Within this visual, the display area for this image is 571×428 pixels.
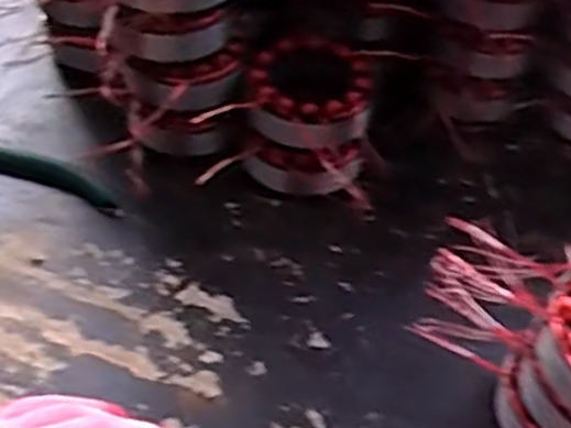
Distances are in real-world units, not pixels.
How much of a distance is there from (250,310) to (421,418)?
12.1 cm

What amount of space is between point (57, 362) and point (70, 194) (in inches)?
5.31

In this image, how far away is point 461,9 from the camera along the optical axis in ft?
1.866

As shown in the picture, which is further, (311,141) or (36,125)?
(36,125)

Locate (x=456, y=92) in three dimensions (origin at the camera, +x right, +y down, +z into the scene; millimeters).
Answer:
(127, -90, 601)

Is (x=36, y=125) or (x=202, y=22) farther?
(x=36, y=125)

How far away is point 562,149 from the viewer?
1.980 ft

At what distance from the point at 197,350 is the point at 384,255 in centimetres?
13.6

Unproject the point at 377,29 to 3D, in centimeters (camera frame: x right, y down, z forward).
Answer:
(7.0, -14.0, 61.5)

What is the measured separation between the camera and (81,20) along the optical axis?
2.037 feet

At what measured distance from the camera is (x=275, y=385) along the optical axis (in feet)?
1.543

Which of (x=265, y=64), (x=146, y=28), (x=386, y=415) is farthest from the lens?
(x=265, y=64)

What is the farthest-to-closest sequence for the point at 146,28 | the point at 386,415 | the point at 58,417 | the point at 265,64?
the point at 265,64
the point at 146,28
the point at 386,415
the point at 58,417

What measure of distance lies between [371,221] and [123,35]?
0.199 meters

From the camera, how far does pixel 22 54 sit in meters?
0.631

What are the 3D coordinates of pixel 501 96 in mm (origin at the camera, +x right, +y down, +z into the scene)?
(163, -89, 607)

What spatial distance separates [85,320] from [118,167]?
0.114m

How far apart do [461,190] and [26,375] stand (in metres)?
0.308

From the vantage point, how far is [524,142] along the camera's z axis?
617 mm

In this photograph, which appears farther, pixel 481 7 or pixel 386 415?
pixel 481 7

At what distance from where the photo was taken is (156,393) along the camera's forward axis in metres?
0.466

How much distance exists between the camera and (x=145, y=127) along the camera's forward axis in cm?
55.1

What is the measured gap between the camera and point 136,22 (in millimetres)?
498
